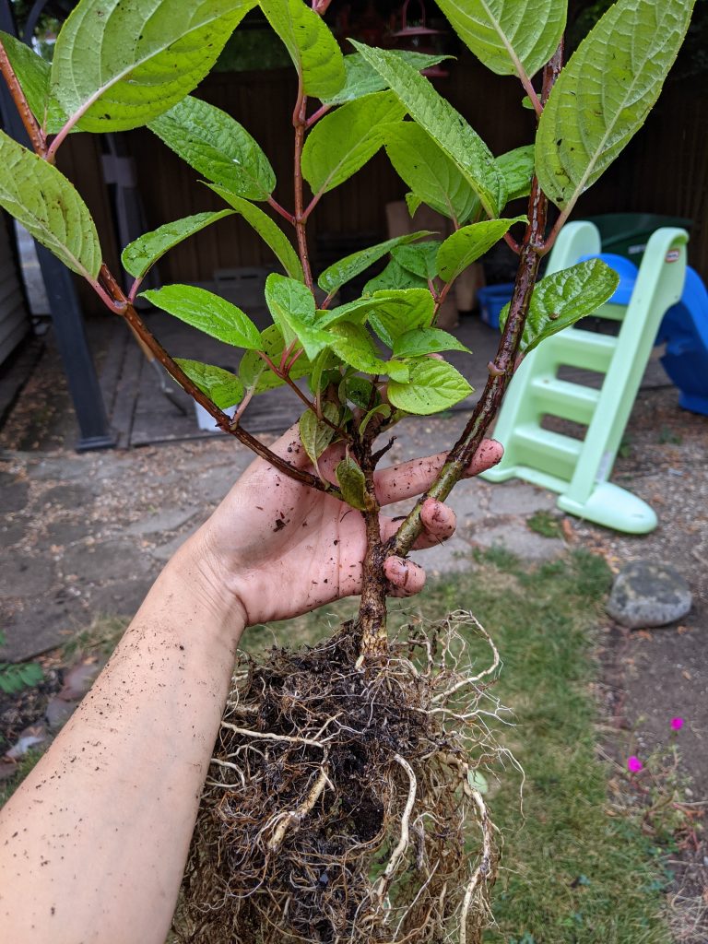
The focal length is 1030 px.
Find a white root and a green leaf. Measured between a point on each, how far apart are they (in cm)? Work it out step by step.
White root: at (404, 831), depth ≈ 62.8 cm
Green leaf: at (442, 126), depth ≈ 56.0 cm
Offset across the image ≈ 40.9 cm
Depth offset = 62.8 - 56.0 = 6.8 cm
Distance = √(offset across the image² + depth offset²) = √(40.9² + 6.8²) = 41.5 cm
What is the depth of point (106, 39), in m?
0.49
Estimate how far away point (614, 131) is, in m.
0.55
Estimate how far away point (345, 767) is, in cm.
66.2
